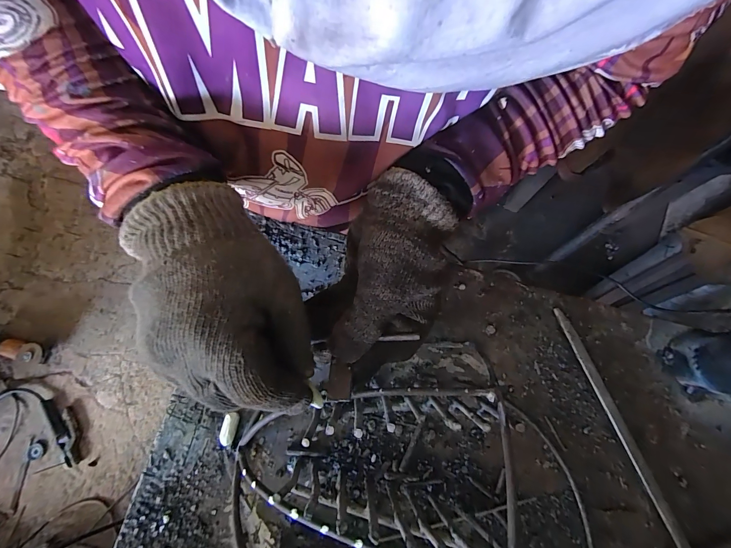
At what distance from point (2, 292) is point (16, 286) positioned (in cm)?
4.7

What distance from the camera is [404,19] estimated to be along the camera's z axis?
0.455ft

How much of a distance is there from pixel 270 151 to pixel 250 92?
0.126 ft

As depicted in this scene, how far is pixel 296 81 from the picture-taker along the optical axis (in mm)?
214

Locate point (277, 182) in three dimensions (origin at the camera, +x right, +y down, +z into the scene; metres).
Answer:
(-0.068, -0.071, 0.262)

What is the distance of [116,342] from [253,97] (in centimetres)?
128.6

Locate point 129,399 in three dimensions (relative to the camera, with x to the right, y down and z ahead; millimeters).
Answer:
(-779, 414, 1114)

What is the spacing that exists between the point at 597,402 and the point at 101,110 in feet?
1.378

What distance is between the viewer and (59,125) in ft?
0.669

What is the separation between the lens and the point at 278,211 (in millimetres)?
303

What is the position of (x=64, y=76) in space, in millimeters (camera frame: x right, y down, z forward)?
(-178, -118, 201)

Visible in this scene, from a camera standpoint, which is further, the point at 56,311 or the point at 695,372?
the point at 56,311

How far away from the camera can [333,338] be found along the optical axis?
0.235 metres

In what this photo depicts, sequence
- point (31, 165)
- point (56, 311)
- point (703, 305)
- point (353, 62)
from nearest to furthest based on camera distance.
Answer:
point (353, 62) → point (703, 305) → point (56, 311) → point (31, 165)

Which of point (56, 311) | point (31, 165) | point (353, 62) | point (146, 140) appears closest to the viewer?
point (353, 62)

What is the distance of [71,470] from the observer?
3.420 ft

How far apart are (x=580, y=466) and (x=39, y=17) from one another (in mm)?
490

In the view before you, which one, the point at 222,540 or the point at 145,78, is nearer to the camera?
the point at 145,78

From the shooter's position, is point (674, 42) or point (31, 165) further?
point (31, 165)

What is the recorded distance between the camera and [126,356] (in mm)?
1148

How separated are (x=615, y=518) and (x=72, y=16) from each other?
0.522 m

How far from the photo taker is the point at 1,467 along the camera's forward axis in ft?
3.400

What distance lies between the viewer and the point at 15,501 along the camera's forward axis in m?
1.017
